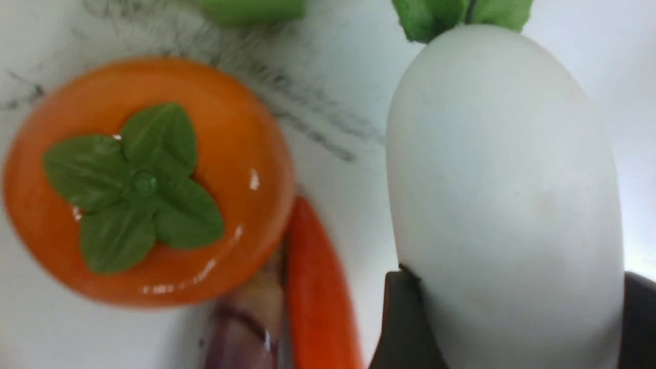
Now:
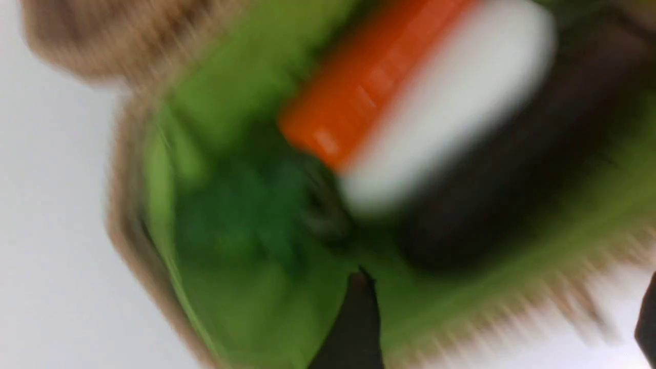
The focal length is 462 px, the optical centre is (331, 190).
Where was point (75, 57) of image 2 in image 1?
out of view
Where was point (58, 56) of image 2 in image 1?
out of view
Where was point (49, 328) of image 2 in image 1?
out of view
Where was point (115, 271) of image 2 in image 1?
out of view
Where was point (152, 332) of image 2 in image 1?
out of view
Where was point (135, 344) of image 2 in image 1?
out of view
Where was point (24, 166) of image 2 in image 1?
out of view
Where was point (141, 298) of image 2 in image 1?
out of view
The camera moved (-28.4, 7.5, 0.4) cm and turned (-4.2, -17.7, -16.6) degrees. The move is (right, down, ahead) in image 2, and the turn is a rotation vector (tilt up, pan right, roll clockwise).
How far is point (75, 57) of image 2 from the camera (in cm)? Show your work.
In image 1: out of view, so can't triangulate
Estimated depth ≈ 24.5 cm
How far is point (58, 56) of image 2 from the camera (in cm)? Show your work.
In image 1: out of view, so can't triangulate
Estimated depth ≈ 24.9 cm
